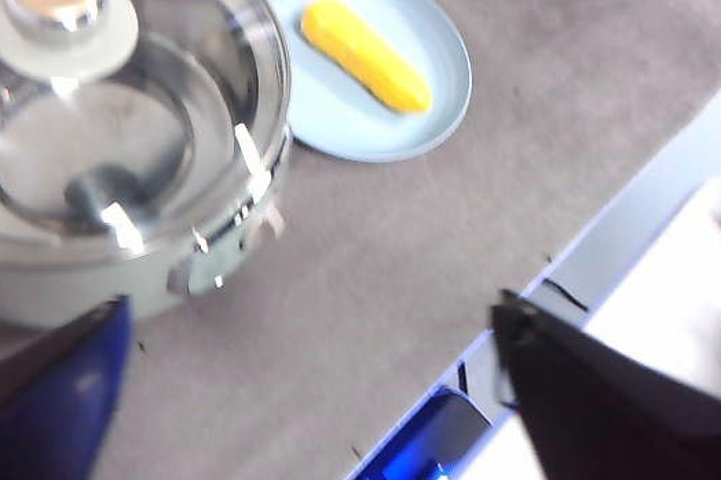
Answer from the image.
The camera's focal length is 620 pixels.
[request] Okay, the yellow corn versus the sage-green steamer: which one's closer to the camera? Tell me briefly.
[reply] The sage-green steamer is the nearer one.
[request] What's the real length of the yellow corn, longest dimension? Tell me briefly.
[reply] Roughly 0.133 meters at its longest.
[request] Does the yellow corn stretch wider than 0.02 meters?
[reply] yep
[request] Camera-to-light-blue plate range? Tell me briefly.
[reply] About 0.536 meters from the camera.
